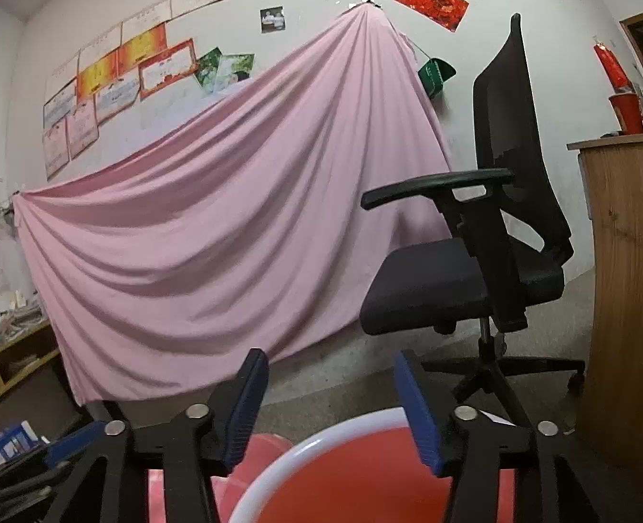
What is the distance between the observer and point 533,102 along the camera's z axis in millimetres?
332

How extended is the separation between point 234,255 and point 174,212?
0.287m

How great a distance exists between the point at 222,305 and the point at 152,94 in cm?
91.2

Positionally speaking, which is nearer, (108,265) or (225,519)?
(225,519)

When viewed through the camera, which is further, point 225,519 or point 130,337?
point 130,337

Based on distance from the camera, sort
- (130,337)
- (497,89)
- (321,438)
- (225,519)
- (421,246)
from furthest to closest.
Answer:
(130,337)
(421,246)
(497,89)
(321,438)
(225,519)

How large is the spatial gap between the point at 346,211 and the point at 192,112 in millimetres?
705

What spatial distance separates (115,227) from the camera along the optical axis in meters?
0.931

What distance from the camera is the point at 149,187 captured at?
2.988ft

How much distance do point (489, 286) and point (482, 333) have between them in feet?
1.114

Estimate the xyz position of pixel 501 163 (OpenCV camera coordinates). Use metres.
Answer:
(0.452, -0.256, 0.612)

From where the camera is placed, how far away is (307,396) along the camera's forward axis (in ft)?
3.660

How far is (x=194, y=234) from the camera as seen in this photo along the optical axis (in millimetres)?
949

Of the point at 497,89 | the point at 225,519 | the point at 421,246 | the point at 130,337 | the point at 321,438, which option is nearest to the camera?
the point at 225,519

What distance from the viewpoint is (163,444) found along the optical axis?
5.7 centimetres

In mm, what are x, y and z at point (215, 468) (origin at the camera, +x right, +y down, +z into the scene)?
(-27, 52, 57)

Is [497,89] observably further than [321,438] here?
Yes

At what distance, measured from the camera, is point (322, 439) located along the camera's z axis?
26.7cm

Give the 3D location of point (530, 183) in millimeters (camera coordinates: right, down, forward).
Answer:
(375, -148, 418)

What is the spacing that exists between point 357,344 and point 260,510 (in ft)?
3.052

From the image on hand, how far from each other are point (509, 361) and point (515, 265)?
0.438m

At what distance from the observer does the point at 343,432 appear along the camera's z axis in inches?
10.67

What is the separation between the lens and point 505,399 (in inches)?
21.95
